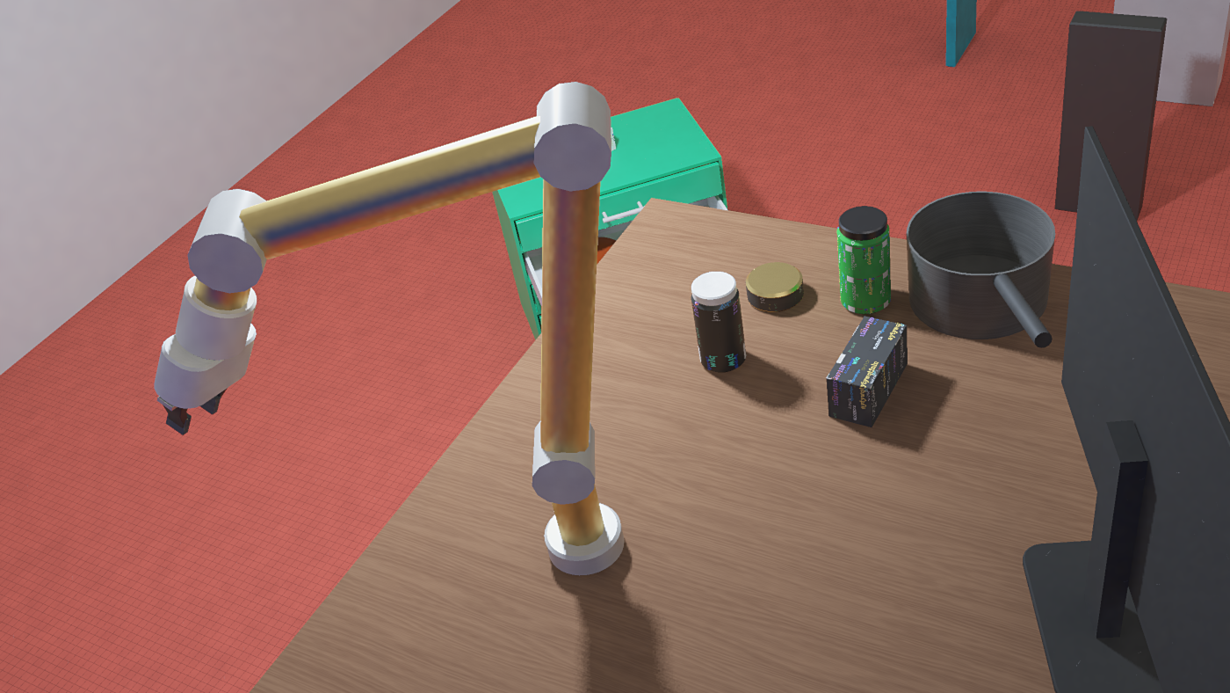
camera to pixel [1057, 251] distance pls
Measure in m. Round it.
3.2
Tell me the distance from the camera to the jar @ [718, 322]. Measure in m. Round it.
1.7
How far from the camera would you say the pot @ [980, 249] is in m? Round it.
1.9
